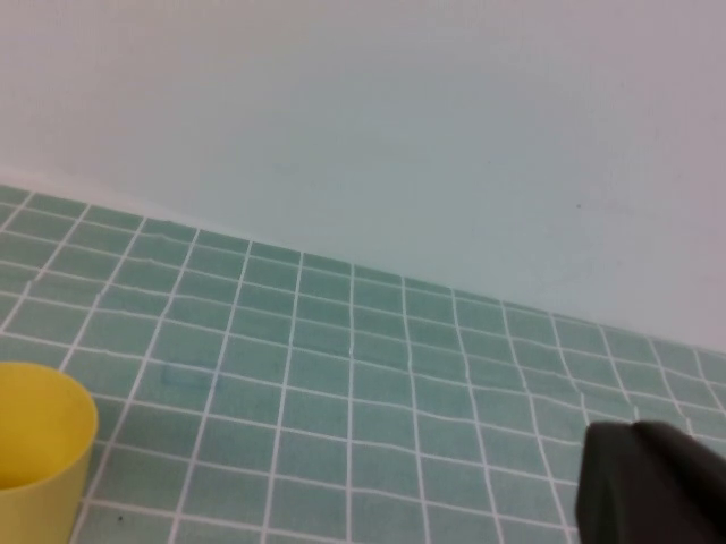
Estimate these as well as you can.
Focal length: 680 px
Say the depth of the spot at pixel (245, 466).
The camera is 423 millimeters from the spot at pixel (245, 466).
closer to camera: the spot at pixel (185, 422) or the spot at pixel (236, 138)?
The spot at pixel (185, 422), it seems.
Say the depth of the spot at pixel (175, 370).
Roughly 474 millimeters from the viewpoint.
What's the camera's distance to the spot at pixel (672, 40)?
The camera is 533 millimeters from the spot at pixel (672, 40).
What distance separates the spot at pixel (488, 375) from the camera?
I'd estimate 560 millimeters.
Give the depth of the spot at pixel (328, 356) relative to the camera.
528 millimeters.
